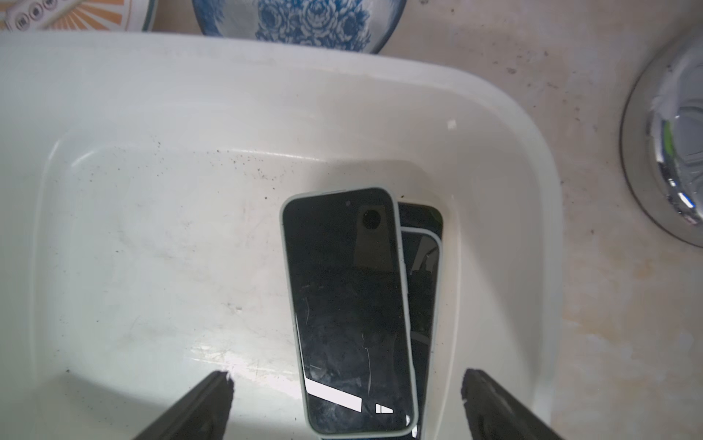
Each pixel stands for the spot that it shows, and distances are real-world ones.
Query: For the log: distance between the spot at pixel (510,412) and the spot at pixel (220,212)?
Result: 202 mm
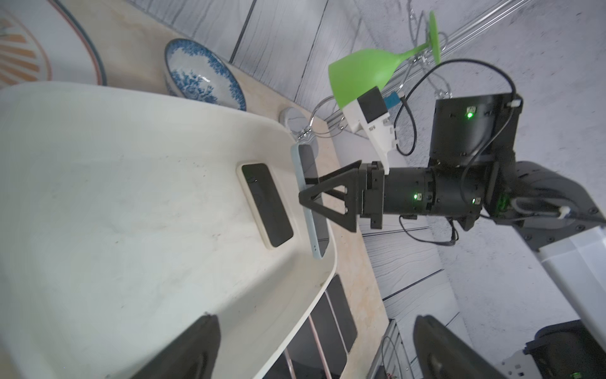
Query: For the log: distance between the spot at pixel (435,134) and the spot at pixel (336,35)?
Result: 420 mm
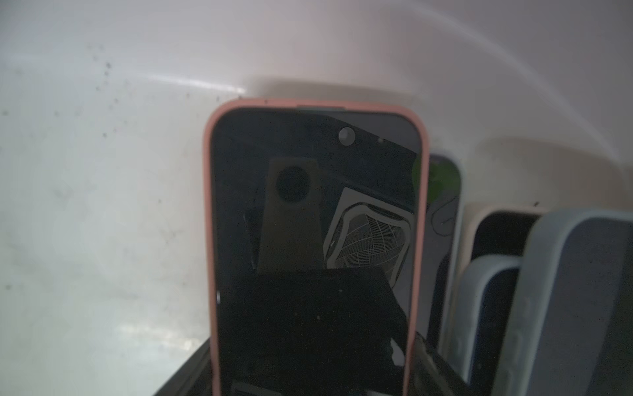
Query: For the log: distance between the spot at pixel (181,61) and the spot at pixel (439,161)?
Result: 101 mm
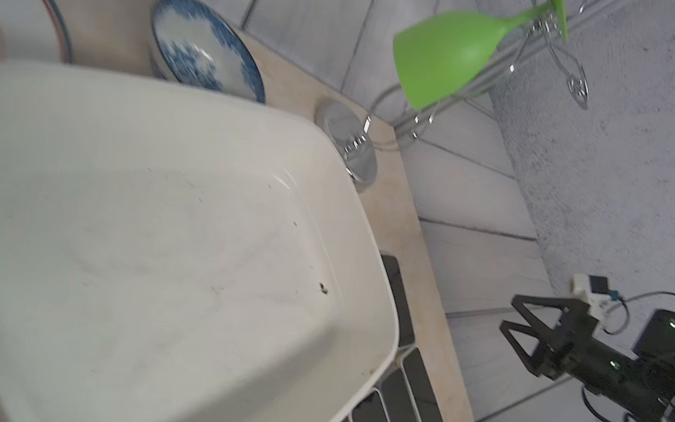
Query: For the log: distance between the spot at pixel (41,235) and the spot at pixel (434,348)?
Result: 614 mm
